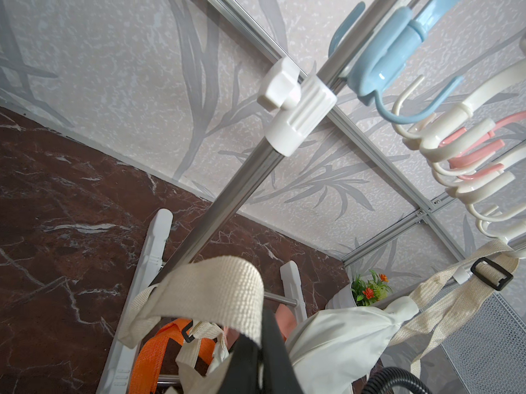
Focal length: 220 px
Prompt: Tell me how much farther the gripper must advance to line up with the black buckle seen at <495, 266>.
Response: 160 mm

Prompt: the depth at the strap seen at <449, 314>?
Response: 325 mm

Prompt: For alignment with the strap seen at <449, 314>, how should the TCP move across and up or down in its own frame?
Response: right by 278 mm / down by 204 mm

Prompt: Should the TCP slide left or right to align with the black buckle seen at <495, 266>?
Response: right

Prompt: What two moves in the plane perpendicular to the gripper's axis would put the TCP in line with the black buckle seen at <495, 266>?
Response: right by 312 mm / down by 122 mm

